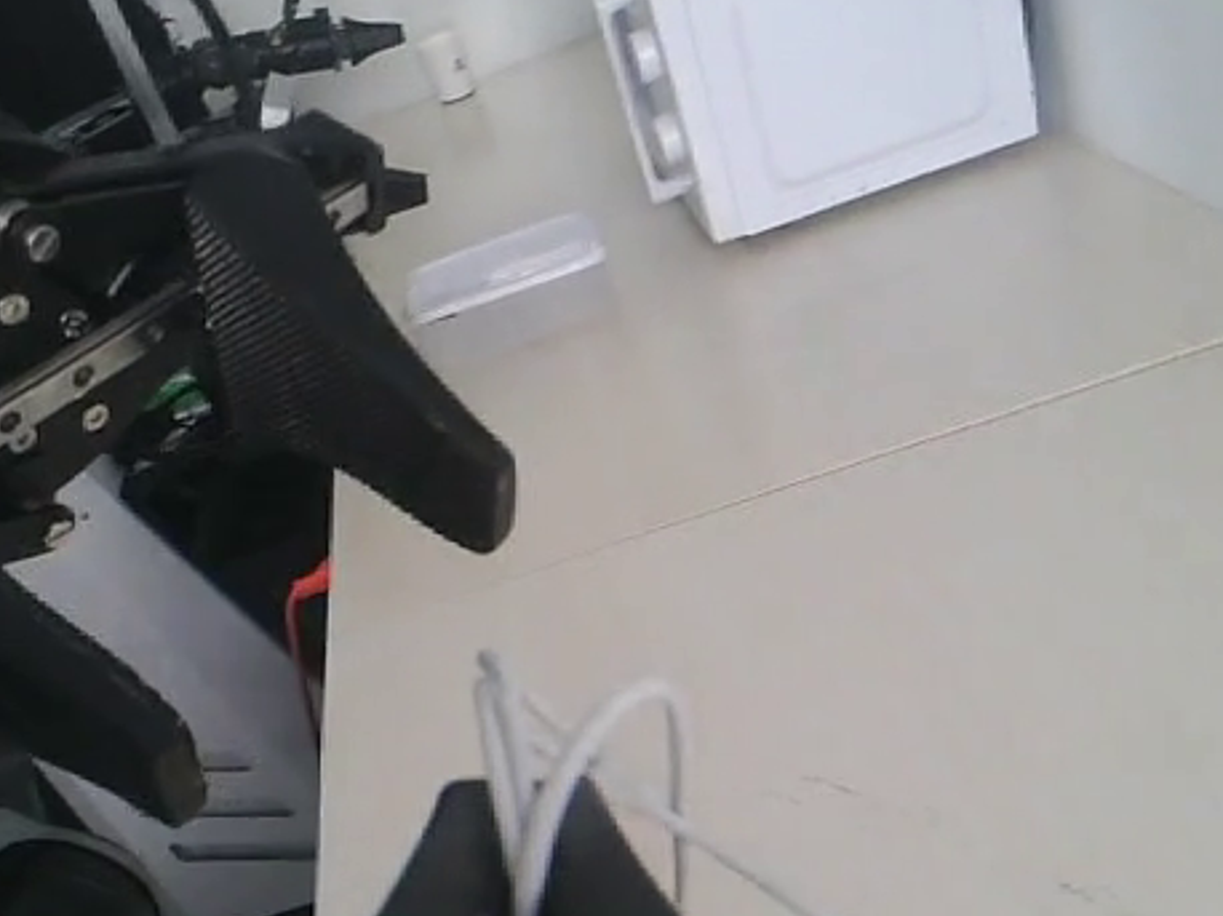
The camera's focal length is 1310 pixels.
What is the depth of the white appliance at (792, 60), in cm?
112.5
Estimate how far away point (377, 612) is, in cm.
91.8
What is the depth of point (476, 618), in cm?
87.3
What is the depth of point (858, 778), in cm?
65.5
